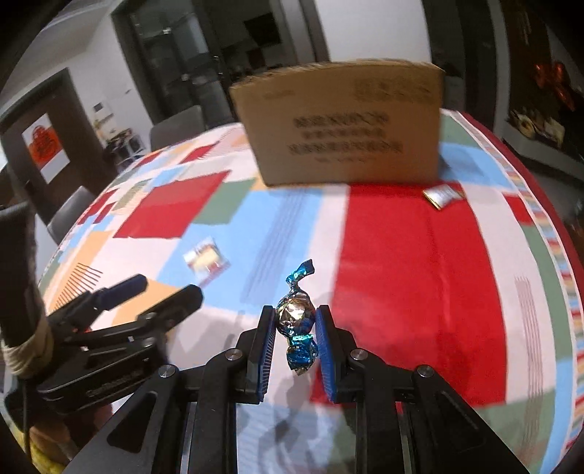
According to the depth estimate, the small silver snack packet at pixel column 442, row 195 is two hundred fifteen millimetres from the camera.
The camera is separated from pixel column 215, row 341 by one hundred seventy-eight millimetres.
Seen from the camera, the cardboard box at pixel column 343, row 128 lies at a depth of two hundred fifteen millimetres.
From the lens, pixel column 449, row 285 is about one hundred fifty-nine millimetres away.
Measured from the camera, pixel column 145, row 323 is ninety-six millimetres away.
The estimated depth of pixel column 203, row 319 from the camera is one hundred ninety-six millimetres.
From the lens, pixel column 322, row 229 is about two hundred thirty-five millimetres away.
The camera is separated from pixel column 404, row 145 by two hundred nine millimetres.
